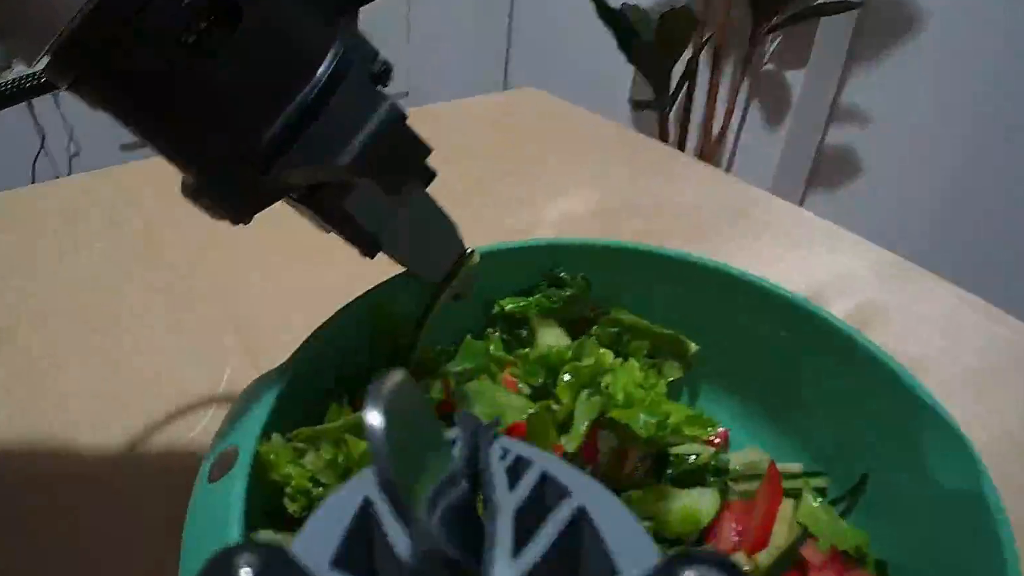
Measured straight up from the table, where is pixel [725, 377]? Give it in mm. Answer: 46 millimetres
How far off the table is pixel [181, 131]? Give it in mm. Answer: 167 millimetres
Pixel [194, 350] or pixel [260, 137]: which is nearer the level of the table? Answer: pixel [194, 350]
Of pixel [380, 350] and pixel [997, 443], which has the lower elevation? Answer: pixel [997, 443]
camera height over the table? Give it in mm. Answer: 234 millimetres
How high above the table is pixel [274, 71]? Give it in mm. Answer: 182 millimetres
